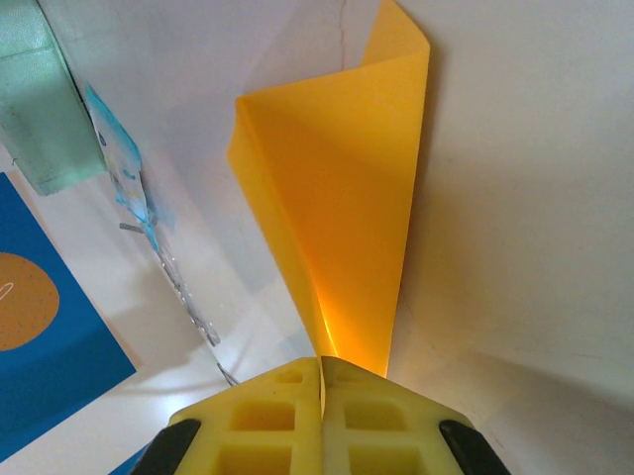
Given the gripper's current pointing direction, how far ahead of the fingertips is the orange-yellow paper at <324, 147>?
2.2 cm

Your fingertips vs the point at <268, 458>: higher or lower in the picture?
higher

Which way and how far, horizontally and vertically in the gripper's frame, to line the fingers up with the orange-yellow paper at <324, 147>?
right: 0.1 cm, up: 5.0 cm

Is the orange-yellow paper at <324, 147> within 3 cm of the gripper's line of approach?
nope

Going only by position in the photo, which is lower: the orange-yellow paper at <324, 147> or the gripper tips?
the gripper tips

